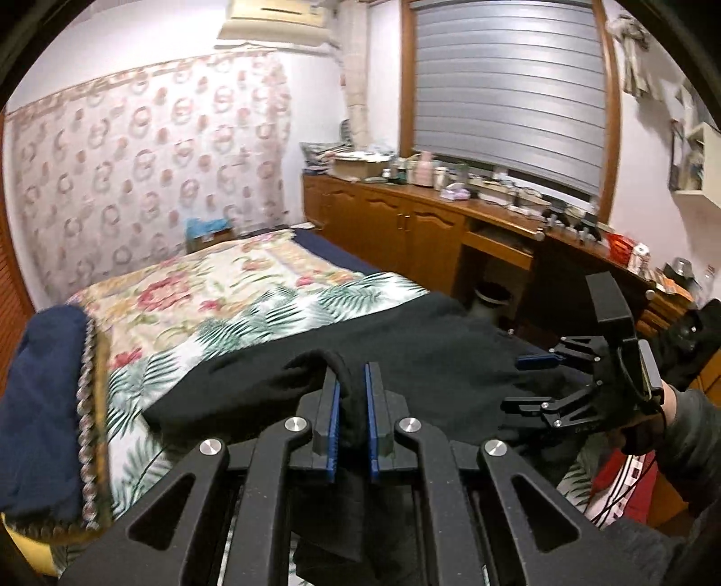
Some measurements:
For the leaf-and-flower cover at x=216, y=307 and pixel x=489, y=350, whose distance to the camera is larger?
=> leaf-and-flower cover at x=216, y=307
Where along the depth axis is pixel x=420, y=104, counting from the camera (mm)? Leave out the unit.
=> 1586
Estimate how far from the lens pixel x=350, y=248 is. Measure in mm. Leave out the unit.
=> 2005
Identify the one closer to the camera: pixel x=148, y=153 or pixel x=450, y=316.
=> pixel x=450, y=316
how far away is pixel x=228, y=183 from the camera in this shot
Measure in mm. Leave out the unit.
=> 1800
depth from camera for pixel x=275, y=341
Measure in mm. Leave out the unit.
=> 354
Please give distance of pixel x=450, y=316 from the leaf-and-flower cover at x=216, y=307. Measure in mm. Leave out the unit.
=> 782
